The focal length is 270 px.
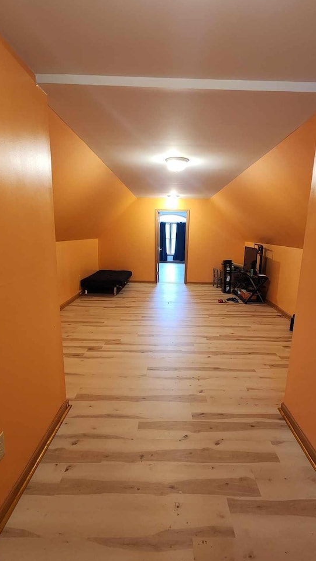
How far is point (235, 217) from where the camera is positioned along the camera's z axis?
640 centimetres

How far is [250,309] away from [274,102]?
4085 mm

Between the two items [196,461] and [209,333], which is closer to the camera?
[196,461]

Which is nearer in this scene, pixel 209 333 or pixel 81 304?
pixel 209 333

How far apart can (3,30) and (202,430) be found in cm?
261

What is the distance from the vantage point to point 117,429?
202 centimetres

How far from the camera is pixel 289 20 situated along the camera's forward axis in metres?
1.22

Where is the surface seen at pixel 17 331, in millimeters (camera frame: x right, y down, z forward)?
(-768, 287, 1514)

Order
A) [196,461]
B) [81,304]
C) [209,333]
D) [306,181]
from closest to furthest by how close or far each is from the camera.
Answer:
[196,461] < [306,181] < [209,333] < [81,304]

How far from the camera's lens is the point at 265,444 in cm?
187

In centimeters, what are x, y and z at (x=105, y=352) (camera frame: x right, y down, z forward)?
(-64, 89, 334)

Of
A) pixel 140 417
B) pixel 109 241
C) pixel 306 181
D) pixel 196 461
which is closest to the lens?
pixel 196 461

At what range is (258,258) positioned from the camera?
5904 mm

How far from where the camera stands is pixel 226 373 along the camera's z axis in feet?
9.24

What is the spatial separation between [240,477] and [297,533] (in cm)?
37

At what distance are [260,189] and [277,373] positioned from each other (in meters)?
2.56

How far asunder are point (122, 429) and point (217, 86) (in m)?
2.39

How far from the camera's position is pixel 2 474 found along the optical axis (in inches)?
53.5

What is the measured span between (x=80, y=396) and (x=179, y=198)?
19.6ft

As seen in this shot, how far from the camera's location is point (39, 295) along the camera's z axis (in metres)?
1.79

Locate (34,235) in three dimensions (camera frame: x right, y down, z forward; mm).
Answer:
(-753, -270, 1708)

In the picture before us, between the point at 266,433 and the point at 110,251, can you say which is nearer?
the point at 266,433

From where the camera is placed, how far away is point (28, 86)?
1.64 m
